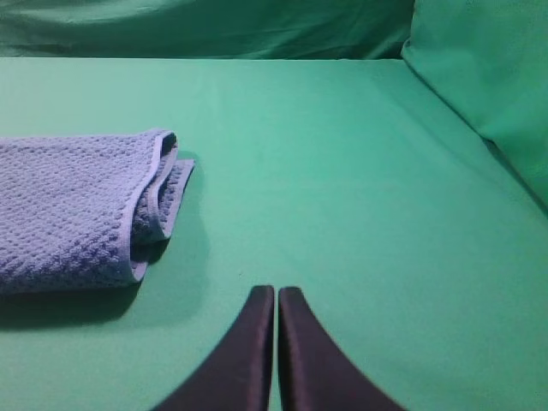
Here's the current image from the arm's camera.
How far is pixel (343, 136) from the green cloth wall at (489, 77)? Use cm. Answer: The green cloth wall at (489, 77) lies at a distance from pixel (343, 136) of about 16.3 cm.
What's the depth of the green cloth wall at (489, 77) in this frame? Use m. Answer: From where the picture was taken, the green cloth wall at (489, 77) is about 0.453 m away.
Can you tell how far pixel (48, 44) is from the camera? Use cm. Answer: From where the picture was taken, pixel (48, 44) is about 64.5 cm away.
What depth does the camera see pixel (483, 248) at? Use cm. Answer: Pixel (483, 248) appears at a camera distance of 34.1 cm.
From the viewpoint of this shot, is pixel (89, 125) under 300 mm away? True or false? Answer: false
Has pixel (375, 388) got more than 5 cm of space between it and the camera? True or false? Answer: true
